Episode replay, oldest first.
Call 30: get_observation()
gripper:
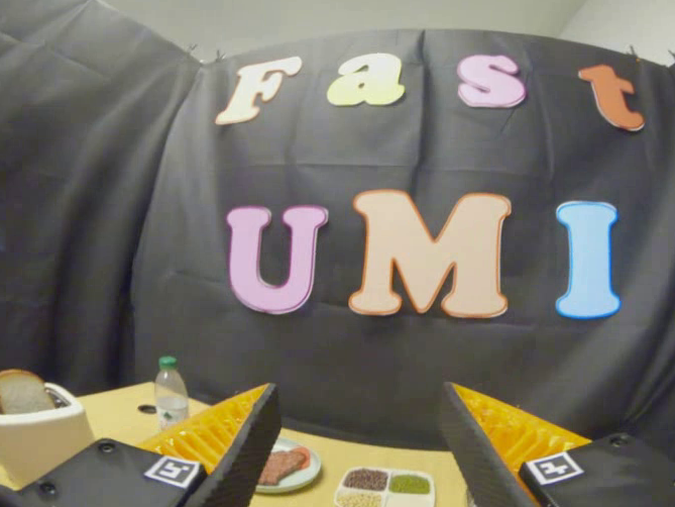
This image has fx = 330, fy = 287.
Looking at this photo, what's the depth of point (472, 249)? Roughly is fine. 27 inches
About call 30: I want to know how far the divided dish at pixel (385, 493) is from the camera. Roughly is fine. 16 inches
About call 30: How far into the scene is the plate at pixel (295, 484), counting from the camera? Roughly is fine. 16 inches
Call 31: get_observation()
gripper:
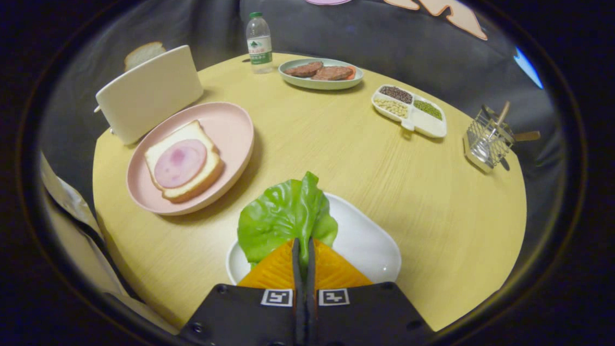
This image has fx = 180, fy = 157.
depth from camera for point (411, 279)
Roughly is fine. 6 inches
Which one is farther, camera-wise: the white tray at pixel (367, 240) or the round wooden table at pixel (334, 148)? the round wooden table
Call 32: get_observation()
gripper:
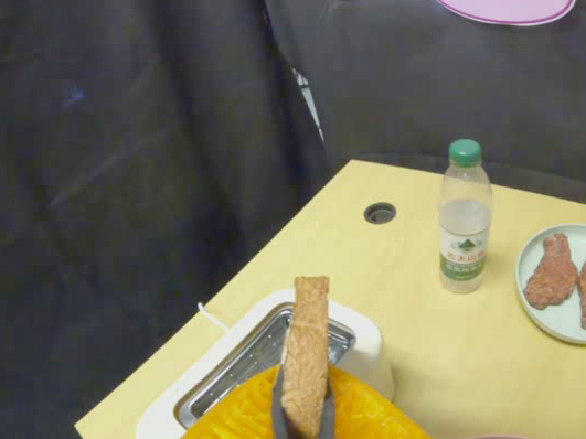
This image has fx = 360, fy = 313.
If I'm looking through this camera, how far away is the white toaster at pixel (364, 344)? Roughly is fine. 10 inches
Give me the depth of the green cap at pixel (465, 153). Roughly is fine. 12 inches
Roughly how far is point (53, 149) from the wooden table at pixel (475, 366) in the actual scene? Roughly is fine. 28 inches
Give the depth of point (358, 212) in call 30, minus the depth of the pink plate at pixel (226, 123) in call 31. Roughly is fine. 20 inches
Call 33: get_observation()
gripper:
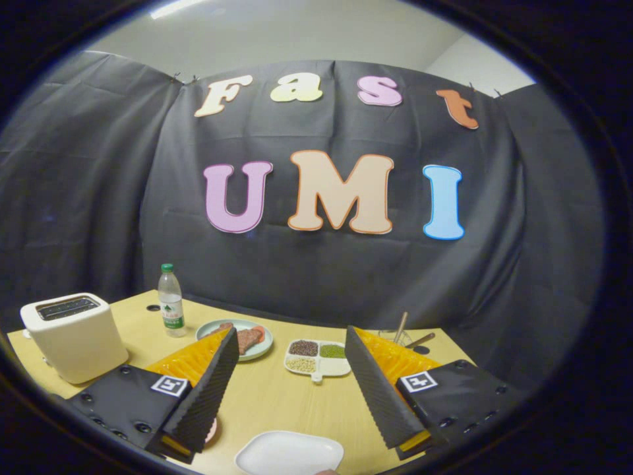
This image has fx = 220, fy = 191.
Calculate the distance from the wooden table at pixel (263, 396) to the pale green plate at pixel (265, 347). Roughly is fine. 7 inches
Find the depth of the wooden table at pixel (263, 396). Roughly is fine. 12 inches
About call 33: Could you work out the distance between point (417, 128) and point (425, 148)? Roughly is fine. 4 inches
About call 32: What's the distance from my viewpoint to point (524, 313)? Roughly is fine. 15 inches
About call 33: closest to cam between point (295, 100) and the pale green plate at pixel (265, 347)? the pale green plate at pixel (265, 347)
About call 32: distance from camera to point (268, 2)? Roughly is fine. 25 inches
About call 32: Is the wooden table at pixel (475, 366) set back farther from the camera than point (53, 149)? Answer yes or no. no
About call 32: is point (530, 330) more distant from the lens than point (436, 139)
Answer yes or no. no
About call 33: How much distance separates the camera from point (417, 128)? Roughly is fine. 27 inches
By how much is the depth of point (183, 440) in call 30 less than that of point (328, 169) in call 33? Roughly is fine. 24 inches
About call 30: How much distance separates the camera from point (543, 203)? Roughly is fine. 26 inches
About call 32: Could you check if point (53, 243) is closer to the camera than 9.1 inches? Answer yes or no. no
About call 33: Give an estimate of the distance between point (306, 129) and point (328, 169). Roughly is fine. 9 inches
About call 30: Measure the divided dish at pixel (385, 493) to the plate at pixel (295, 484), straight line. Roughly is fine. 6 inches
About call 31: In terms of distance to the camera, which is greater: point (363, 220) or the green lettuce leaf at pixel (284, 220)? point (363, 220)
